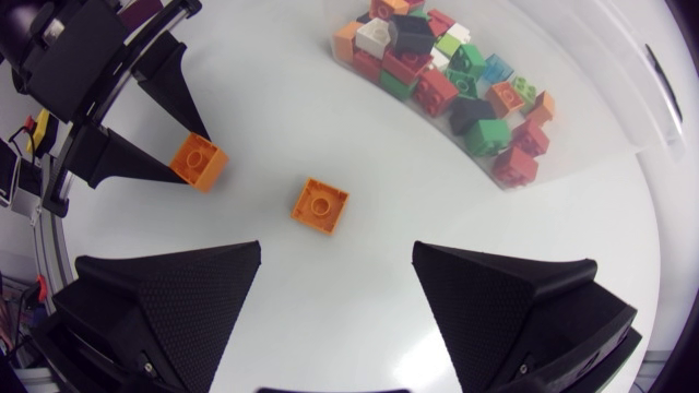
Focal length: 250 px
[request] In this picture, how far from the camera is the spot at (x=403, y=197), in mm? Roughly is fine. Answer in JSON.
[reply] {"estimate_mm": 195}
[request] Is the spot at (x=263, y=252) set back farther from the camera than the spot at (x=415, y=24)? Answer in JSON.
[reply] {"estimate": true}
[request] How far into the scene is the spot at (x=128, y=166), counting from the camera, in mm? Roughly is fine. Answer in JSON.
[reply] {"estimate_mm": 107}
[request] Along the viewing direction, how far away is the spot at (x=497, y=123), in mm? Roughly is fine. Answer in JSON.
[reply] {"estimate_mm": 145}
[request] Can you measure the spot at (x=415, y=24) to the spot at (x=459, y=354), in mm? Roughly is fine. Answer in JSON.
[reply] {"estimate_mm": 172}
